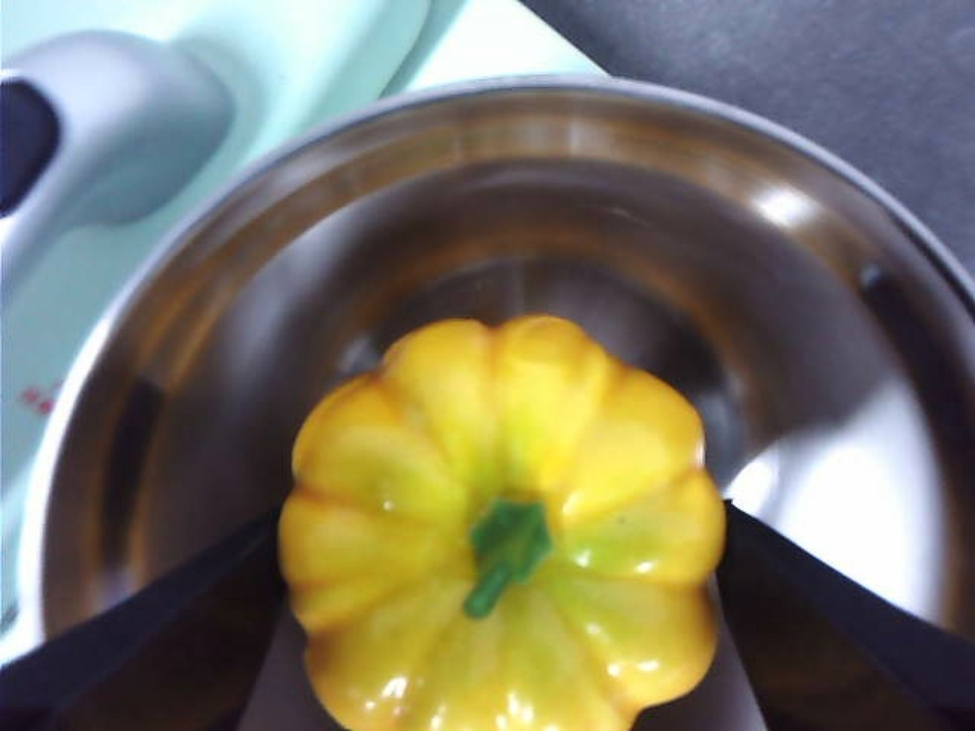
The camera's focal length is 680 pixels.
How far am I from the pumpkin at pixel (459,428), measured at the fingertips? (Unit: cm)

about 3.2 cm

